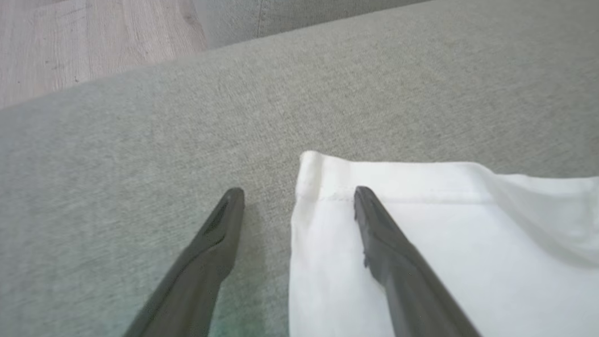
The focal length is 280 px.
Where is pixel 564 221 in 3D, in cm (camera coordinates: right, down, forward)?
(10.1, 2.0, 10.2)

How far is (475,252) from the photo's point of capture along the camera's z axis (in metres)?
0.10

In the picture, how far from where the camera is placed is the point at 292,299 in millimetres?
89

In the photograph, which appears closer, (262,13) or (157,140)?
(157,140)

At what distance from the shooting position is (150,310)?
5.8cm

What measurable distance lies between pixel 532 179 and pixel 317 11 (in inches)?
9.52

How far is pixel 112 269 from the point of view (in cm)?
9.3

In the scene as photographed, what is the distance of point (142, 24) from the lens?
0.67m

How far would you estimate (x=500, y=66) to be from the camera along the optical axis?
0.14 m

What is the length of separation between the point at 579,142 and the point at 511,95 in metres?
0.04

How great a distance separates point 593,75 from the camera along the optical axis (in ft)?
0.47

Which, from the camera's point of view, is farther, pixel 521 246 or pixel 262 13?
pixel 262 13

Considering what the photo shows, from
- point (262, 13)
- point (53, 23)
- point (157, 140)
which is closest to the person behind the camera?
point (157, 140)

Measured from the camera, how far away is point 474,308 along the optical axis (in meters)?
0.09

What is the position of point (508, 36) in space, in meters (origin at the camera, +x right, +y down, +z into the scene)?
(0.123, -0.078, 0.161)

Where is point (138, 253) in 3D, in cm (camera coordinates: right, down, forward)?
(-5.7, 3.0, 9.6)

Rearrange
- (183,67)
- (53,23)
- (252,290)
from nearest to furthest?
(252,290) → (183,67) → (53,23)

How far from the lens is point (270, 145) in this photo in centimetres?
11.8

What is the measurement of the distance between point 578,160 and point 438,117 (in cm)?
6.2

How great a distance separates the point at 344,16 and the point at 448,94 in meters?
0.19

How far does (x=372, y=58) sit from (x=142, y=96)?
0.398ft

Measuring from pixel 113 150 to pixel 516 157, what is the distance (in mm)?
173

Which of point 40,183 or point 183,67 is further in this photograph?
point 183,67
